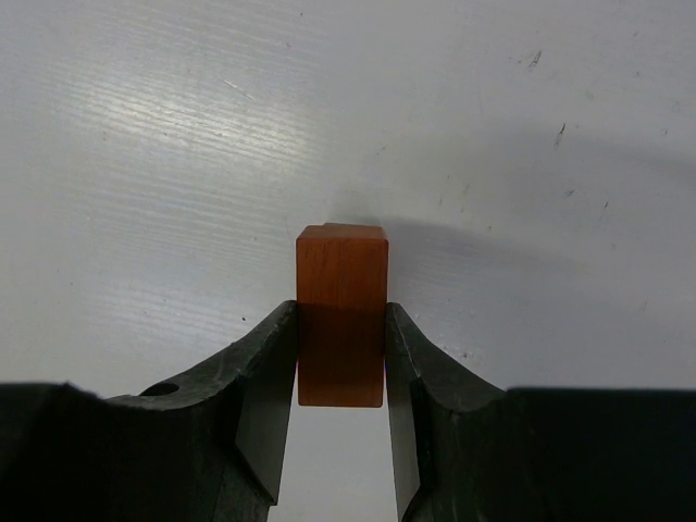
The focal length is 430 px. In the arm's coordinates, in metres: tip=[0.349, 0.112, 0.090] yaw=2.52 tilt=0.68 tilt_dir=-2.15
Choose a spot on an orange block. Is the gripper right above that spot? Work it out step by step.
Orange block: at (343, 273)
Where the gripper would land: (340, 312)
Error right in the image ≈ 0.001 m
Error up in the image ≈ 0.016 m
Image right, in the arm's axes = (cos(yaw), sin(yaw)) = (cos(2.52), sin(2.52)) = (-0.813, 0.582)
Image up, in the arm's axes = (-sin(yaw), cos(yaw)) = (-0.582, -0.813)
Move = error right * image right + error up * image up = 0.001 * (-0.813, 0.582) + 0.016 * (-0.582, -0.813) = (-0.010, -0.012) m
Target = tip + move = (0.349, 0.112) + (-0.010, -0.012) = (0.339, 0.100) m
Distance to move = sqrt((-0.010)^2 + (-0.012)^2) = 0.016 m
Lined up (within 0.02 m)? 0.016 < 0.02, so yes
